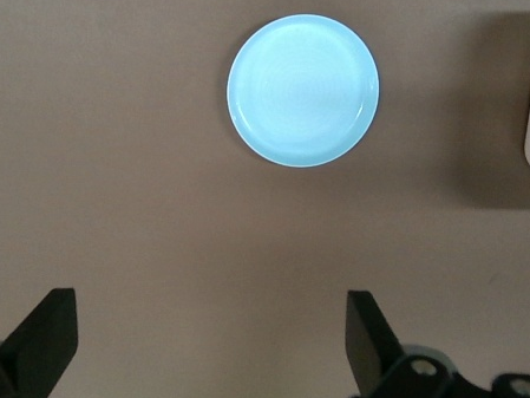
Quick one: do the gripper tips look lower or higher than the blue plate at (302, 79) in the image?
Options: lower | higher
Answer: lower
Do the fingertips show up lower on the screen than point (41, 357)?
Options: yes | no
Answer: no
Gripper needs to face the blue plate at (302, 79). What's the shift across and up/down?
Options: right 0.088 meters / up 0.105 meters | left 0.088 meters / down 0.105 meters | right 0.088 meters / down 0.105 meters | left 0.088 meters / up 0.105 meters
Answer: right 0.088 meters / up 0.105 meters
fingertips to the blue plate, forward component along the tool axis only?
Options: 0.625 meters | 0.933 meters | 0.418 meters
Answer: 0.418 meters
